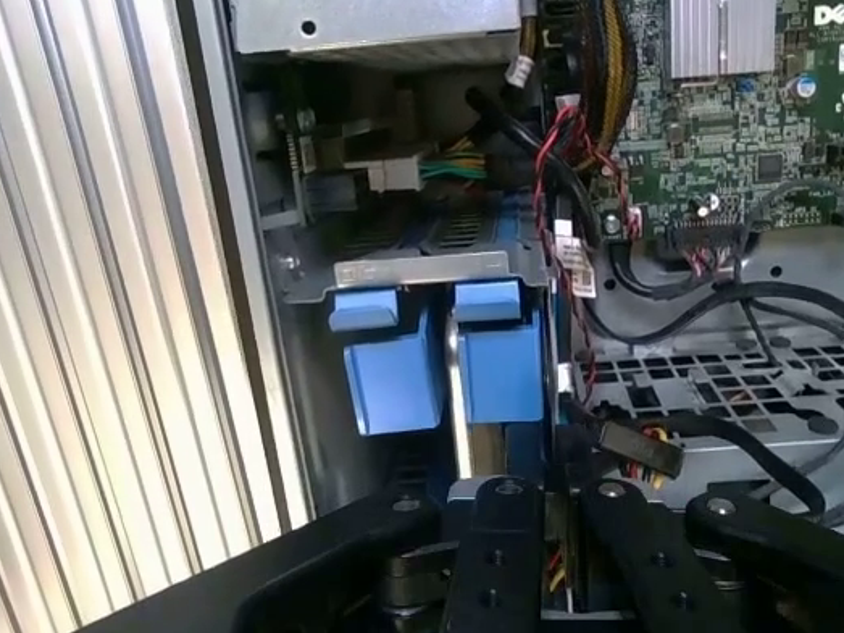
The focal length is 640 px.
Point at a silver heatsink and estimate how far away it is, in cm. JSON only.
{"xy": [718, 8], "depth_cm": 26.7}
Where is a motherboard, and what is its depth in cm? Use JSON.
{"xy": [818, 20], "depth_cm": 27.3}
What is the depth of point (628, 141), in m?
0.288
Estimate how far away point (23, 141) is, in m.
0.318
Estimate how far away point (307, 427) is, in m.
0.177
